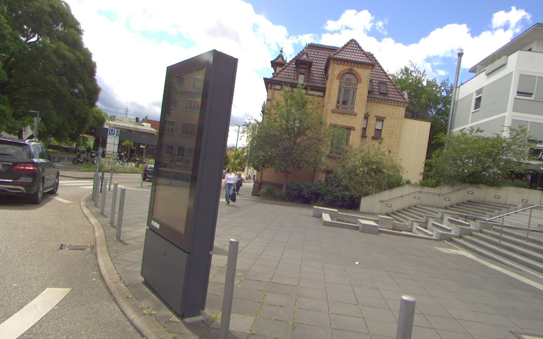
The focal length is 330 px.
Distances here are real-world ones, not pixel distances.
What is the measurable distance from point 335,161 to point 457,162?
8228mm

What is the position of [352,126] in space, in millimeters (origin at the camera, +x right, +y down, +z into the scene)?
(6085, -3082, 24626)

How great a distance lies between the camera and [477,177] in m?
19.5

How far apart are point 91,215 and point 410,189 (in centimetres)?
1770

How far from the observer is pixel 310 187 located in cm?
2160

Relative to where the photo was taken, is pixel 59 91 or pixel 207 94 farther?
pixel 59 91

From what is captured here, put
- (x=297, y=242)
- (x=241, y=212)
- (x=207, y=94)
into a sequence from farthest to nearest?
(x=241, y=212) → (x=297, y=242) → (x=207, y=94)

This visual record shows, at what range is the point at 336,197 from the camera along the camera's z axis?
2069cm

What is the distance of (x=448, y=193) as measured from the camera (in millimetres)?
19980

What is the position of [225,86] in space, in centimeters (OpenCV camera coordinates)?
(-45, -78, 331)

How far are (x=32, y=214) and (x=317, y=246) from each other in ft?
22.9

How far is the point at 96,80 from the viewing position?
38477 mm

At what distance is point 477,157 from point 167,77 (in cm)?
2098

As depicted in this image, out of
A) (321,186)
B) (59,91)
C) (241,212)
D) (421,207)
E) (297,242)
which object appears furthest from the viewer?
(59,91)

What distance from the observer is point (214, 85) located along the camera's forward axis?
324 cm

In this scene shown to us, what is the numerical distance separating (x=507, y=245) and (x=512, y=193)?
1289cm

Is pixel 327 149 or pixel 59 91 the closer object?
pixel 327 149

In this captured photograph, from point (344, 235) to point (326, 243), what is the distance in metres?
2.06

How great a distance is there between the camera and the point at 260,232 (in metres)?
9.10

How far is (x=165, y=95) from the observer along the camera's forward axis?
408cm

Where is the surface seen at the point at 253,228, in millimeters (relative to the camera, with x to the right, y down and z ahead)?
(-501, 1649, 9524)

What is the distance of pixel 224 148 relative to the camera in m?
3.34

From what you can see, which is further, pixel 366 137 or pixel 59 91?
pixel 59 91
